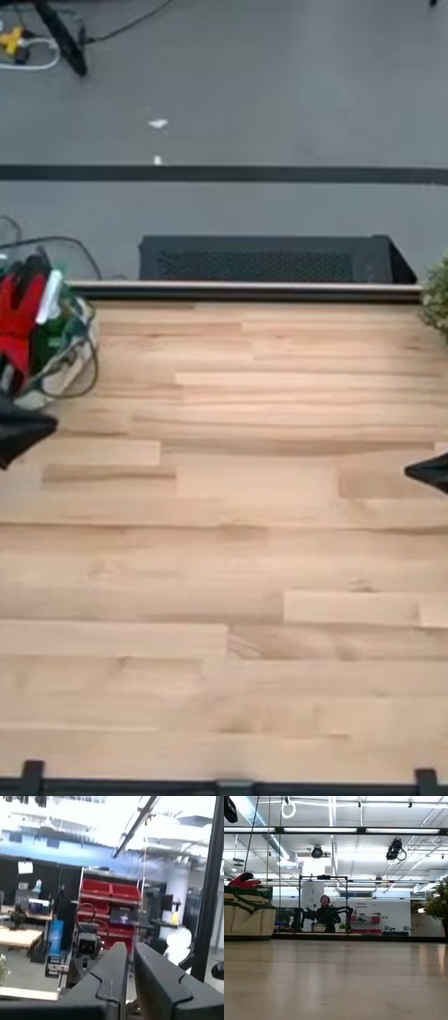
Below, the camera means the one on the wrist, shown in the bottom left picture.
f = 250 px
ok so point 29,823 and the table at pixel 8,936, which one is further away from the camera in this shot point 29,823
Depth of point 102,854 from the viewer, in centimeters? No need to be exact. 511 cm
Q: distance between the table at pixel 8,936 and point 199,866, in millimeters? 4103 mm
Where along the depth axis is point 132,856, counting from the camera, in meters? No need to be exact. 5.10 m
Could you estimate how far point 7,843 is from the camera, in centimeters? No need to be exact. 494 cm
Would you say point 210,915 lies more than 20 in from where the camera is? yes
